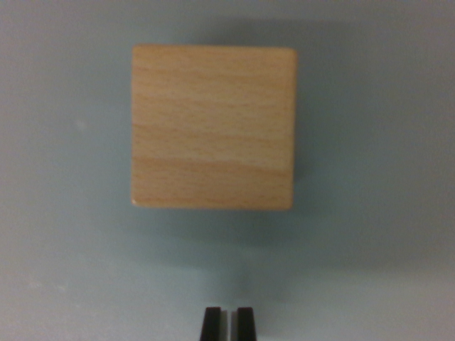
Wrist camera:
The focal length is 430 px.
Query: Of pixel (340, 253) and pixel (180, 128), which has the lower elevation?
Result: pixel (340, 253)
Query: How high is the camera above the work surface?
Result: 160 millimetres
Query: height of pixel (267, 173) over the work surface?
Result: 44 millimetres
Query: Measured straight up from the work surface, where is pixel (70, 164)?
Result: 0 millimetres
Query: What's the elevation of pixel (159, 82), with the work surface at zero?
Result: 43 millimetres
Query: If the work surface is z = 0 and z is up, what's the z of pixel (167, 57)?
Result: 43 millimetres
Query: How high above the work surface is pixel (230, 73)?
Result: 43 millimetres
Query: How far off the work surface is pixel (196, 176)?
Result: 43 millimetres
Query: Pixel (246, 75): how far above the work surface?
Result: 43 millimetres
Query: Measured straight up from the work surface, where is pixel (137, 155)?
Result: 43 millimetres
